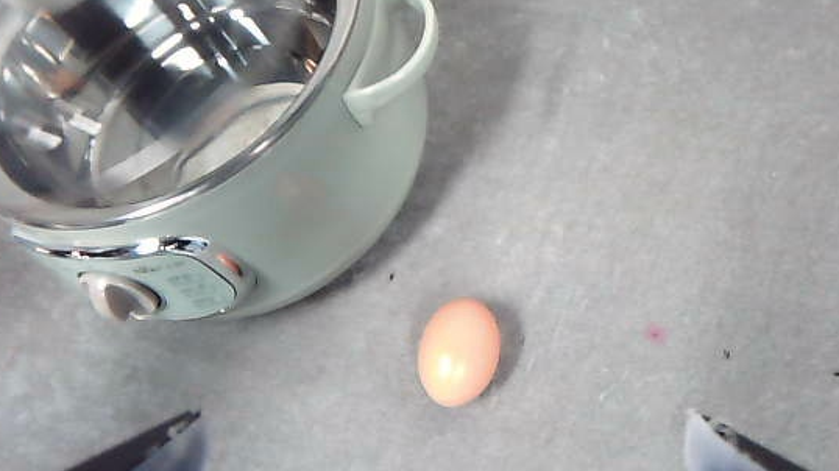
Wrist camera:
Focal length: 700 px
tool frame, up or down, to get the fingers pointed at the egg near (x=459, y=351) down
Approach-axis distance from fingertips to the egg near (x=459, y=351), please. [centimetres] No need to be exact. 21
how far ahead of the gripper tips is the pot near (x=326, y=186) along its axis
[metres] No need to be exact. 0.23
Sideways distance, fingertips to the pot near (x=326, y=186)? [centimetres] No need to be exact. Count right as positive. -7
